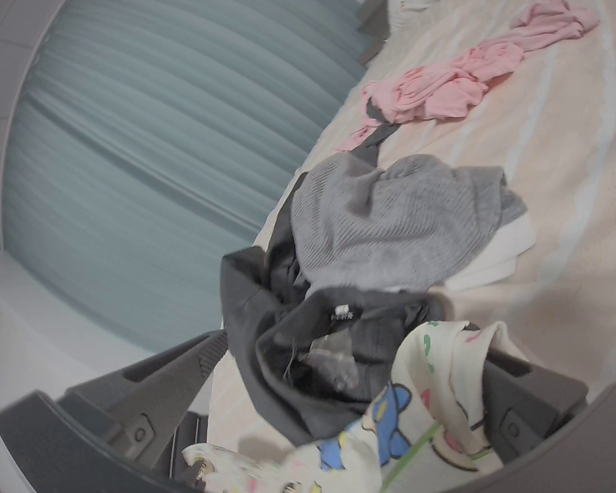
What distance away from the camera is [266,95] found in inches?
40.38

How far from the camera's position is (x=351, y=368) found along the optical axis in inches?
5.33

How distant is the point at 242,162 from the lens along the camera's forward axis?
1.168 meters

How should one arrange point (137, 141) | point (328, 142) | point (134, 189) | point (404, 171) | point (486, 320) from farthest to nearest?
point (134, 189), point (137, 141), point (328, 142), point (404, 171), point (486, 320)

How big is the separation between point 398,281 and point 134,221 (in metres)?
1.629

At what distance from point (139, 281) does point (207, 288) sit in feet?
1.837

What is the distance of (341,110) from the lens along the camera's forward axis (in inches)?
30.85

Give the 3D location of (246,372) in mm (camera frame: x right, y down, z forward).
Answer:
(-54, 110, 165)

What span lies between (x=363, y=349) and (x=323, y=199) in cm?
13.2

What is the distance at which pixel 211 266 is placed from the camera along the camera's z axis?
1.427 metres

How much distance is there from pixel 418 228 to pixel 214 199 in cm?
130.3

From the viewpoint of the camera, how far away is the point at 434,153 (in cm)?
21.5

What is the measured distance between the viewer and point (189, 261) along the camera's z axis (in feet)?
4.521

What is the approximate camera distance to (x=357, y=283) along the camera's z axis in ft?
0.493

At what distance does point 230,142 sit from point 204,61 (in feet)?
1.744

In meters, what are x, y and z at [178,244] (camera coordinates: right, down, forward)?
(-0.892, -0.003, 1.306)

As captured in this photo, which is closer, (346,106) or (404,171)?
(404,171)

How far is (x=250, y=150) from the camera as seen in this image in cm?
114.9

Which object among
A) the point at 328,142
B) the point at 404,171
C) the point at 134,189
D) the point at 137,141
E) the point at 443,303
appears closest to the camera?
the point at 443,303

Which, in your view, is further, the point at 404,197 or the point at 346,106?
the point at 346,106

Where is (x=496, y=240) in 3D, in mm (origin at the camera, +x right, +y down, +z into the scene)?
(122, -2, 105)

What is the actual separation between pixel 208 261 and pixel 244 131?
2.949 feet
